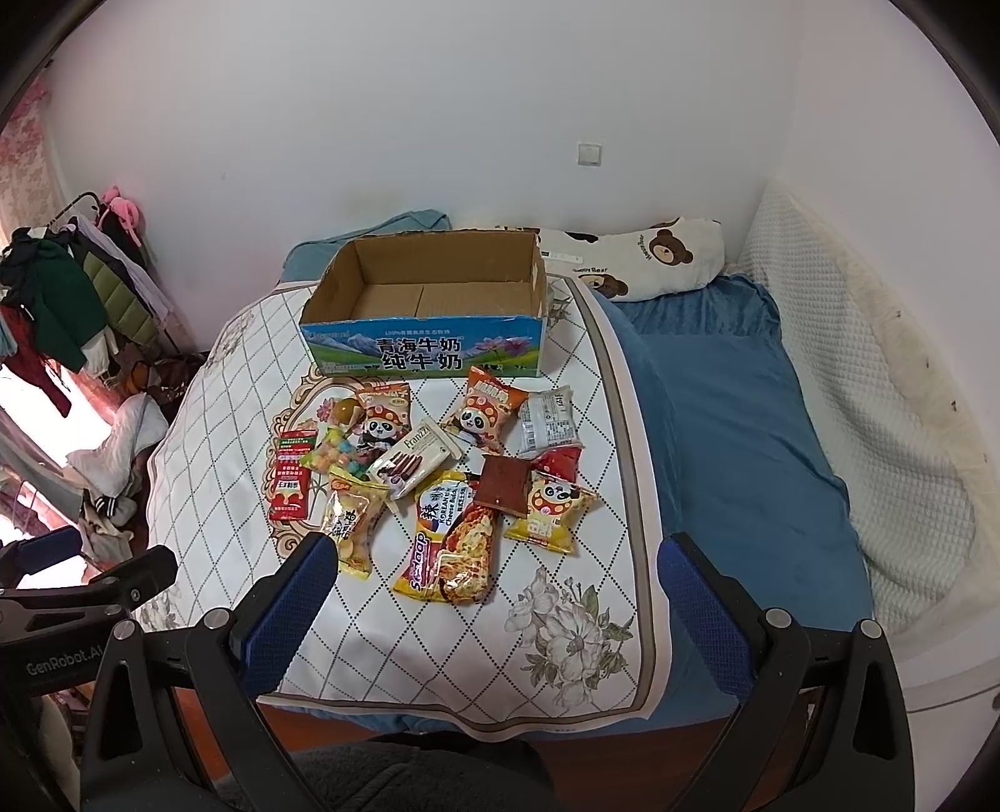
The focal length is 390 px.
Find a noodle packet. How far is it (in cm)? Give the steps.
Location: (557, 503)
Opposite edges: (538, 543), (565, 481)
Size in pixels = sqrt((565 - 538)^2 + (543 - 481)^2) = 68 px
True size: about 7.8 cm
Distance = focal length * true size / size in pixels = 390 * 7.8 / 68 = 44.7 cm
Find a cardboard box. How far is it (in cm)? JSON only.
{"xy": [422, 303], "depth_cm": 64.1}
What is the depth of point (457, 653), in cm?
36.8
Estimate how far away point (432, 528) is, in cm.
42.4
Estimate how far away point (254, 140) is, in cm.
94.5
